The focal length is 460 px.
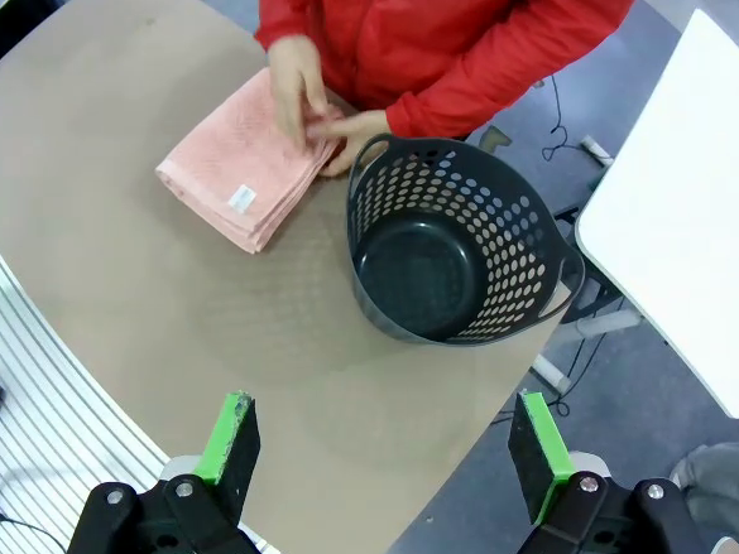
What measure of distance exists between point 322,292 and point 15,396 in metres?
0.643

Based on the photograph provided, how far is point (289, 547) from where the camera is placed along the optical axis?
56.0 cm

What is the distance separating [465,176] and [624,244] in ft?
1.336

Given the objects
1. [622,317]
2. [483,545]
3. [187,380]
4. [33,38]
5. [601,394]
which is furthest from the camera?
[601,394]

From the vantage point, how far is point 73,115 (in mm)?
670

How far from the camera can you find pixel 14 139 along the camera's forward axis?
2.113 ft

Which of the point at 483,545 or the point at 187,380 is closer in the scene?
the point at 187,380

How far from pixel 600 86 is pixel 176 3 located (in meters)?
2.059

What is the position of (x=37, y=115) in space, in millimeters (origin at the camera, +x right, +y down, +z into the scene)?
(-624, -308, 661)

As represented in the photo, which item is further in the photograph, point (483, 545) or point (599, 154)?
point (599, 154)

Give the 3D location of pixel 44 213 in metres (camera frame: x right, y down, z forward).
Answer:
(-0.540, -0.108, 0.623)

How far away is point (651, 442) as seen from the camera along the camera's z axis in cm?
161.2

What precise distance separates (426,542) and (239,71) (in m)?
1.534

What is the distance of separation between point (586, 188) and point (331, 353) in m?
1.625

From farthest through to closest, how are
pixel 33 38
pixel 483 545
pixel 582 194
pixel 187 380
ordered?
pixel 582 194 → pixel 483 545 → pixel 33 38 → pixel 187 380

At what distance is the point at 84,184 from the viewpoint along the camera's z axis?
25.35 inches

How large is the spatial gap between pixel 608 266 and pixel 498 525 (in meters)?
1.180

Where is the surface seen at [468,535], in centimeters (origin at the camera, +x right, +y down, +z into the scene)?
(35.7, 93.4, 144.4)

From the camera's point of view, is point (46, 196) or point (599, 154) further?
point (599, 154)

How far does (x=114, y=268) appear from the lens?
0.621 m

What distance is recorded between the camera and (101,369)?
583mm

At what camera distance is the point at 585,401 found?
1619 millimetres

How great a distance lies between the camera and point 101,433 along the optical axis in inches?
26.86
